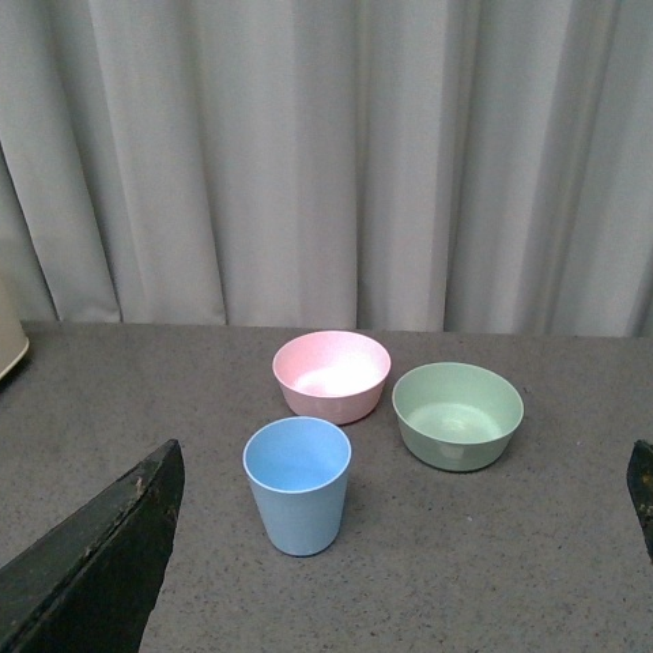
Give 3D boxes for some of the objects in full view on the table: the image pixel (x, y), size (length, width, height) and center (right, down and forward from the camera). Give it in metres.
- blue cup: [297, 467], [0.077, 0.074, 0.082], [-0.021, 0.126, 0.414] m

